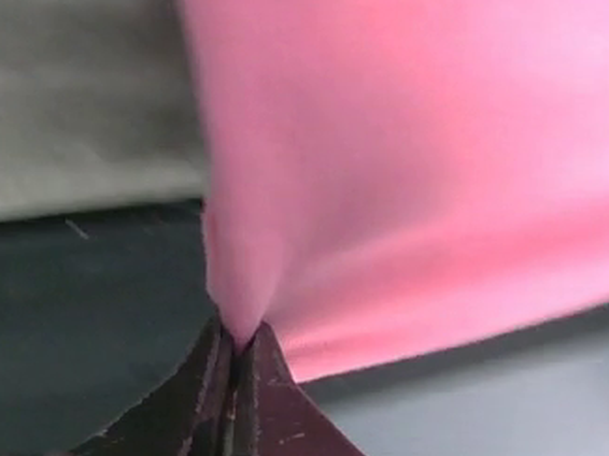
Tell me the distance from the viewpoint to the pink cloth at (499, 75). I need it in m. 0.17
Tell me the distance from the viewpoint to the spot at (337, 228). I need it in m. 0.16
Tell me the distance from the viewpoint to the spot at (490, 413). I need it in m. 0.37
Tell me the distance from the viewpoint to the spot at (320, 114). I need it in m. 0.16
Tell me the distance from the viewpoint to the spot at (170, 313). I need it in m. 0.21
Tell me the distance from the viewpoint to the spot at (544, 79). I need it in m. 0.17
